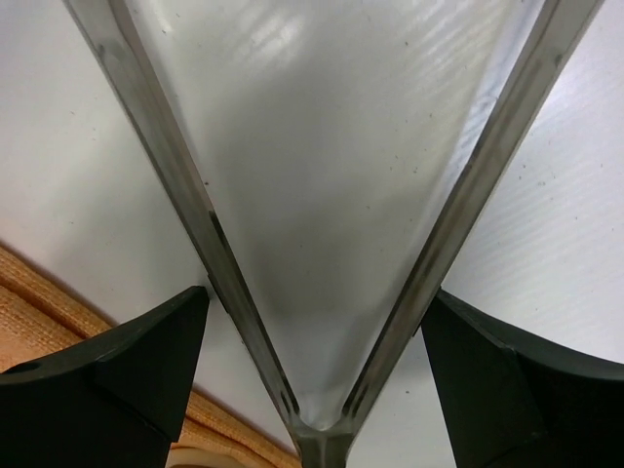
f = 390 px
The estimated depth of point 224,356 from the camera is seventeen centimetres.
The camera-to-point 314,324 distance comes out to sixteen centimetres.
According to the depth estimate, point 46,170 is twelve centimetres from the camera.
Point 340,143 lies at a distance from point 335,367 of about ten centimetres.
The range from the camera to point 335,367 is seventeen centimetres.
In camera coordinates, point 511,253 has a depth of fourteen centimetres.
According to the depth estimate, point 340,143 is twelve centimetres from the camera.
